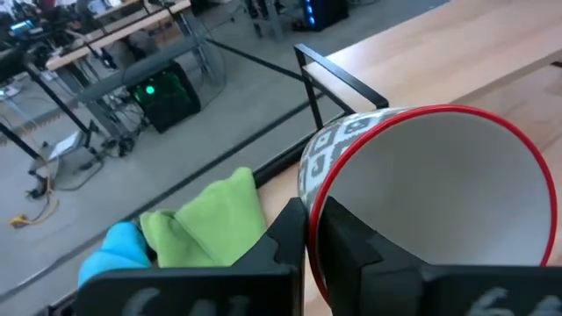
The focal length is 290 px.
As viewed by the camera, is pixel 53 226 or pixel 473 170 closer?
pixel 473 170

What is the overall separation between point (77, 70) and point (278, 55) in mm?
1897

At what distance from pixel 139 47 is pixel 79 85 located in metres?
0.625

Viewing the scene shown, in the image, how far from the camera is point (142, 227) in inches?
16.66

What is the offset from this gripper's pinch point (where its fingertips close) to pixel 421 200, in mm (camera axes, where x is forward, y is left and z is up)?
(17, -51, 1)

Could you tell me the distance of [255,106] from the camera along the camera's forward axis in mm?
2487

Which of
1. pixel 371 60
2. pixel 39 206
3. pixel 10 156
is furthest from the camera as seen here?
pixel 10 156

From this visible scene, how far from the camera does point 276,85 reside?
2.653 metres

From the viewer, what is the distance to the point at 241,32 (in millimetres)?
4291

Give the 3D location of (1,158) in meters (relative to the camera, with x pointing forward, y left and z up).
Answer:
(3.360, 3.369, 0.026)

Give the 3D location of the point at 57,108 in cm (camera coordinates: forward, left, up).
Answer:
(335.5, 270.0, 62.3)

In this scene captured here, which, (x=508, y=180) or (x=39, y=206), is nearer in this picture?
(x=508, y=180)

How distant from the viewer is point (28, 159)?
3.121 meters

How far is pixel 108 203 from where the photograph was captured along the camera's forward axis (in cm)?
212.6

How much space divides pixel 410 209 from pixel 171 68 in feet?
8.966

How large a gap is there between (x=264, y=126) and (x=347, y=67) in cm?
186.1

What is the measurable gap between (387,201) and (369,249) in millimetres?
69

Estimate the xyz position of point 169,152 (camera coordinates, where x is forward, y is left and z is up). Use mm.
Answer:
(2387, 957, 70)

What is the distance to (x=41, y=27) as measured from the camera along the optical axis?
7.568 feet

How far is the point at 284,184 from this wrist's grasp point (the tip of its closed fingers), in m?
0.348

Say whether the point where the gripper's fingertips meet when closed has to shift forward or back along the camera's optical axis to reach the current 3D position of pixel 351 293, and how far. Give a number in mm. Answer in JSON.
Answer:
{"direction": "back", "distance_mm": 45}

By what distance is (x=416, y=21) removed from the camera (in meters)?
0.409

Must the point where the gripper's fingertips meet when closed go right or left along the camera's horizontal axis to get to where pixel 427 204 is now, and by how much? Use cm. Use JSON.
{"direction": "right", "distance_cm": 5.4}

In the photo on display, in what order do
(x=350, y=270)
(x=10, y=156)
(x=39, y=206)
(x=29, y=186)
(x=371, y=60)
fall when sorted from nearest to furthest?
(x=350, y=270), (x=371, y=60), (x=39, y=206), (x=29, y=186), (x=10, y=156)

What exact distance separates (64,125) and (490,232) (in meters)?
4.080

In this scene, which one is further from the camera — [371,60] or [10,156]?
[10,156]

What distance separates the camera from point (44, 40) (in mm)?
2325
